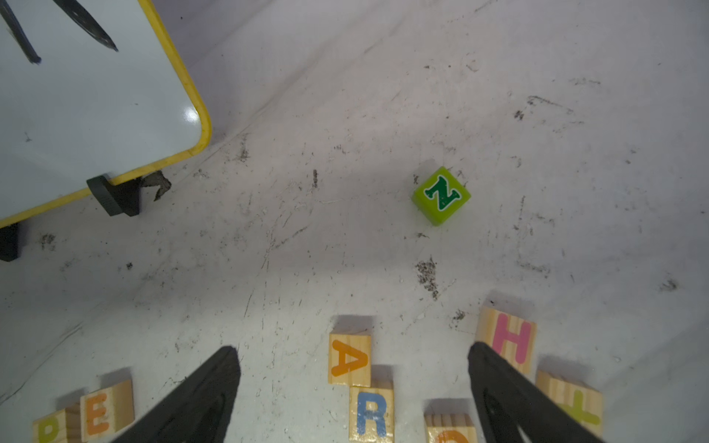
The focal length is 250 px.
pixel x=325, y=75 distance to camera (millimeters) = 234
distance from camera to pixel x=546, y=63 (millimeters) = 207
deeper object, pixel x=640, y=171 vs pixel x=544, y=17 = pixel x=544, y=17
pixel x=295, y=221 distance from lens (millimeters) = 210
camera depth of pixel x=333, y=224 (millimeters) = 206
